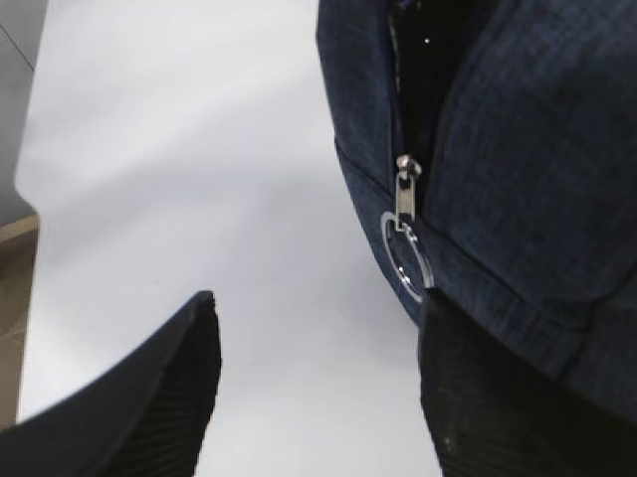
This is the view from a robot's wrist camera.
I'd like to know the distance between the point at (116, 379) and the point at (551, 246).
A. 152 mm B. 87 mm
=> B.
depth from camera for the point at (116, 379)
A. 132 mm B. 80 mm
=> B.
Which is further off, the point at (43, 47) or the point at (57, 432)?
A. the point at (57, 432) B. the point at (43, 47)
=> B.
